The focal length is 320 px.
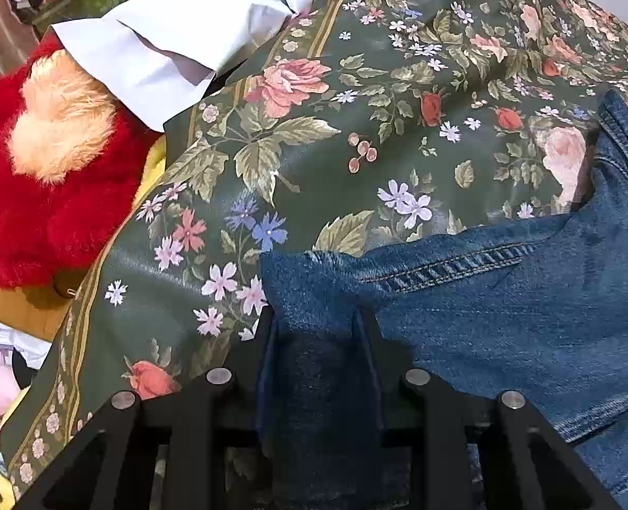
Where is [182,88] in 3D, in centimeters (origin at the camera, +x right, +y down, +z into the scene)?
(-10.5, -13.1, 21.5)

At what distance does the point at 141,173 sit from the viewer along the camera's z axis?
0.22 metres

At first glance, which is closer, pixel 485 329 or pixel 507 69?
pixel 485 329

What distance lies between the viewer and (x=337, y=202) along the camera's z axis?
5.66 inches

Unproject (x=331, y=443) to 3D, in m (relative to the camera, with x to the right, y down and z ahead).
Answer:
(0.006, 0.062, 0.092)

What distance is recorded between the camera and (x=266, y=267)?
0.12 meters

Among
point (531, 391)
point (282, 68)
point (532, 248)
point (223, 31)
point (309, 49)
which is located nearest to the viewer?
point (531, 391)

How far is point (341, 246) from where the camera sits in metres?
0.14

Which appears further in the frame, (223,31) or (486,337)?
(223,31)

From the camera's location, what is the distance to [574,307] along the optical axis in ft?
0.34

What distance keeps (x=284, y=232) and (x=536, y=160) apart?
0.15 m

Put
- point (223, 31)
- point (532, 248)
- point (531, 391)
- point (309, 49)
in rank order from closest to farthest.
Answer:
point (531, 391), point (532, 248), point (309, 49), point (223, 31)

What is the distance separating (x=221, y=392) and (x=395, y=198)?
118mm

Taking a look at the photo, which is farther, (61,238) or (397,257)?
(61,238)

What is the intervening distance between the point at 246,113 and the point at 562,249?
0.17 meters

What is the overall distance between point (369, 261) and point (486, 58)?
175mm

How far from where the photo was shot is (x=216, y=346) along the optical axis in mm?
108

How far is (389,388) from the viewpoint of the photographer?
0.08 metres

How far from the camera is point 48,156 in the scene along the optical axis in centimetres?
17.2

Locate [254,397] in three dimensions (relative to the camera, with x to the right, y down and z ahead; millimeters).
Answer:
(-15, 36, 74)

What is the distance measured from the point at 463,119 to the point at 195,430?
20.3 centimetres

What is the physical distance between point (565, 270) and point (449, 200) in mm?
70

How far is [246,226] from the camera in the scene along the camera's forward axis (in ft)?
0.42
